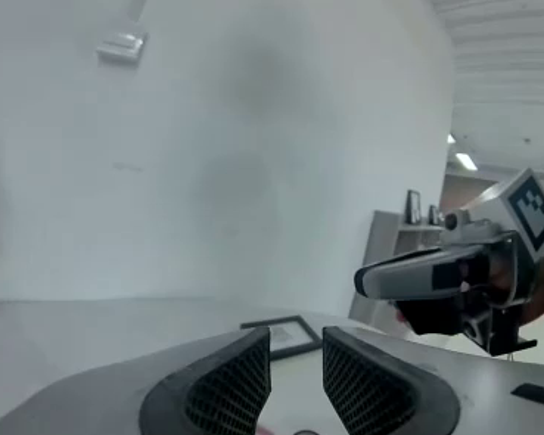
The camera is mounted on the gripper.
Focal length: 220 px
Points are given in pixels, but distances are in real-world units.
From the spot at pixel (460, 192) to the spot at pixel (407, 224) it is 172.7 inches.
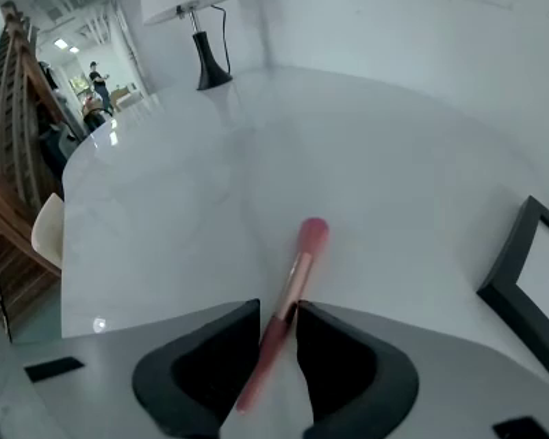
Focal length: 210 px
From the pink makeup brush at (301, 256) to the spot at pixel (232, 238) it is 2.1 inches.
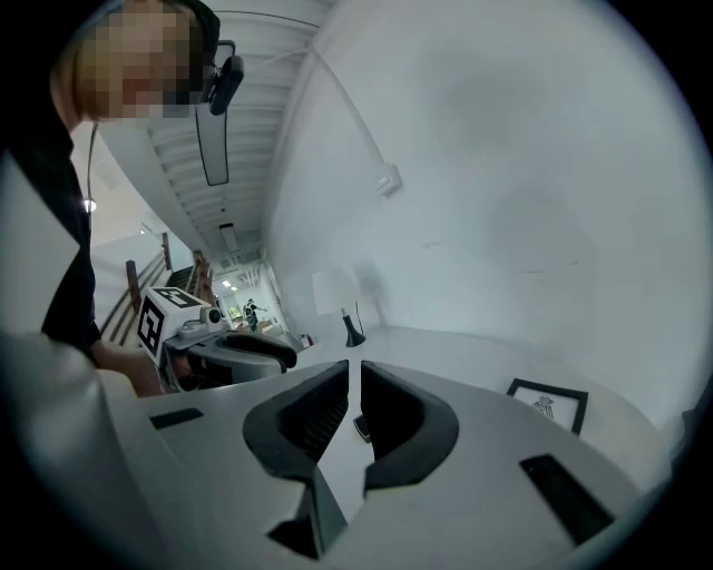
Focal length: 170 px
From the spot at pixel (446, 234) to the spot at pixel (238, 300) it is 179.4 inches.
